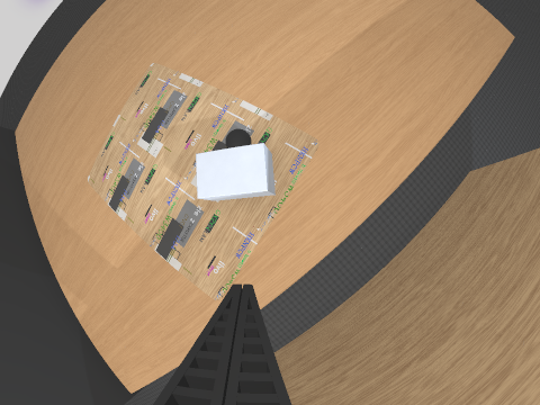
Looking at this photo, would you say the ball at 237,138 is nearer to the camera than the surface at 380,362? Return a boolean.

True

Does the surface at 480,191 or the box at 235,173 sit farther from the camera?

surface at 480,191

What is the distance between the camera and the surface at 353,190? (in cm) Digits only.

37.8

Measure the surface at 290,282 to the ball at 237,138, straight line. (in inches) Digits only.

9.6

